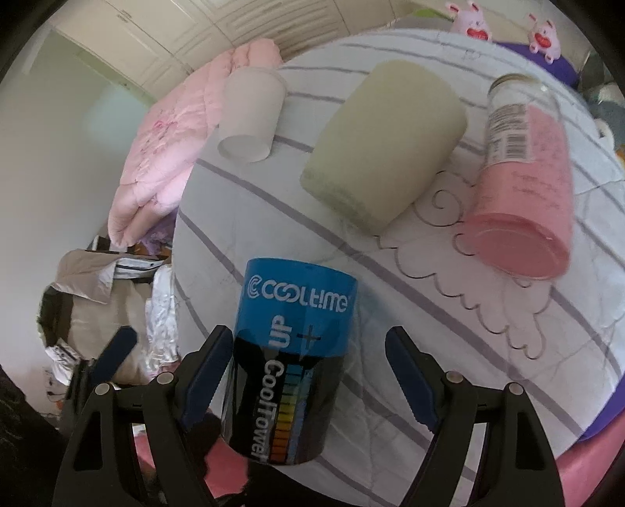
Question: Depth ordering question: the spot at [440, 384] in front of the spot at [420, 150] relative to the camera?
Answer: yes

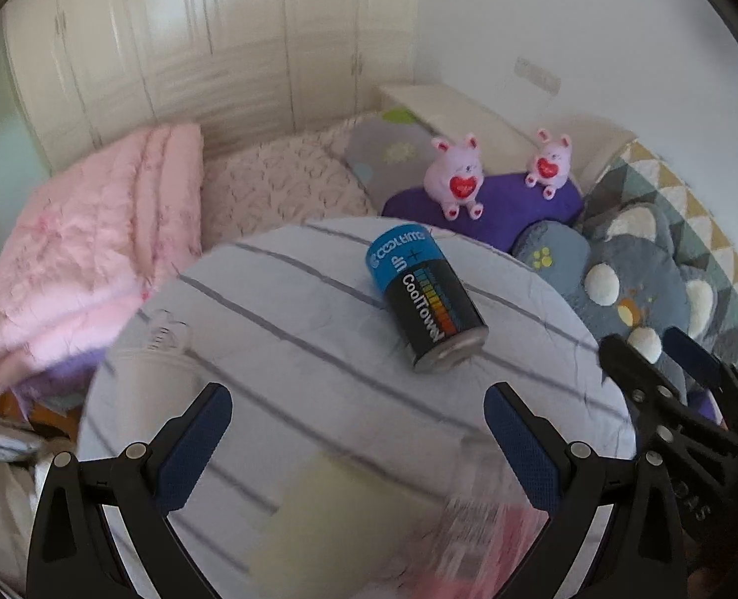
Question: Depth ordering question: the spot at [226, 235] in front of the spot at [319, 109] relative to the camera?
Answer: yes

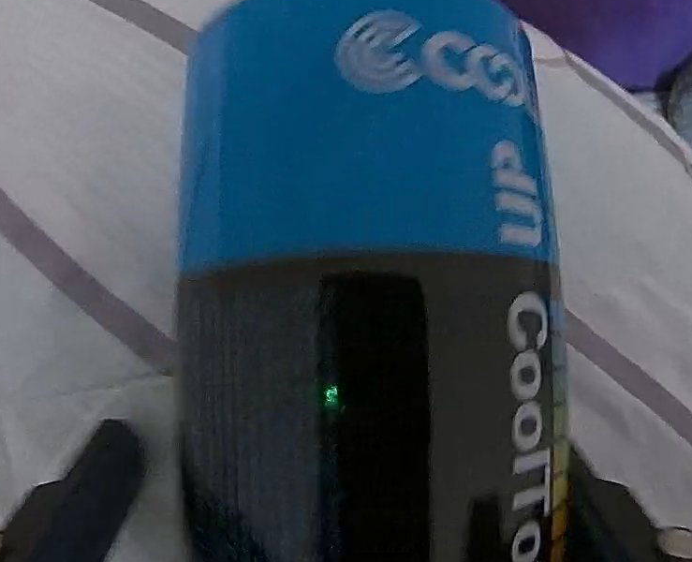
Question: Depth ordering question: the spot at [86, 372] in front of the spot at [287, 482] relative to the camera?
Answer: no

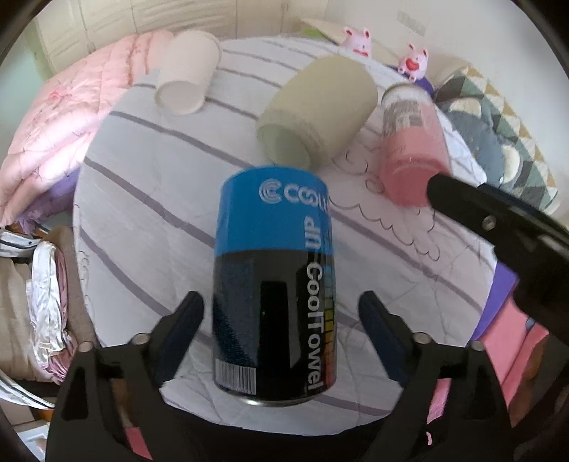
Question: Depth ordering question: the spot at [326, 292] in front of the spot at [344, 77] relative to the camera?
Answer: yes

